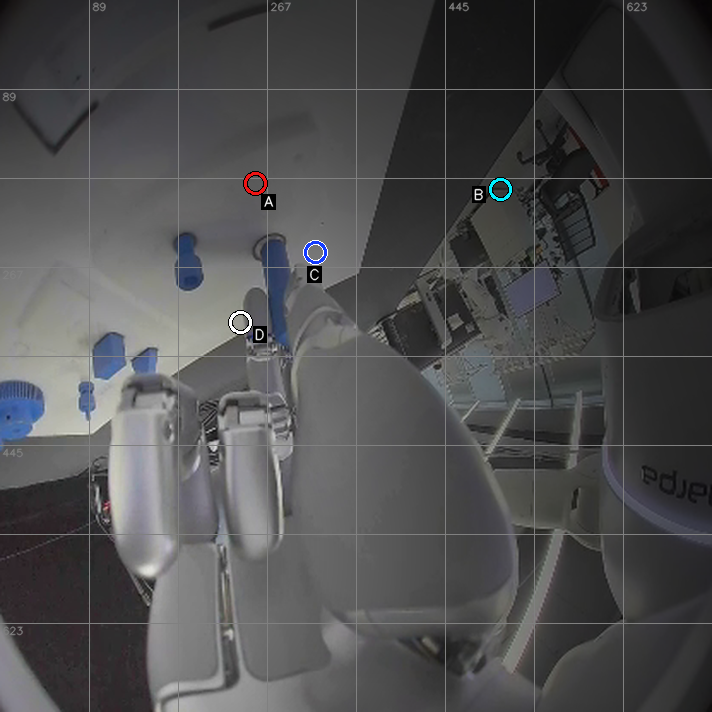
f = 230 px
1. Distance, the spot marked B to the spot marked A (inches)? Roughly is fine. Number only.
94
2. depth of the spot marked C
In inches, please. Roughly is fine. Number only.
7
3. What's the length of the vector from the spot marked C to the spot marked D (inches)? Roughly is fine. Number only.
4
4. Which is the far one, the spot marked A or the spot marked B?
spot marked B
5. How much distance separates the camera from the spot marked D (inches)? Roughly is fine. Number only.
8
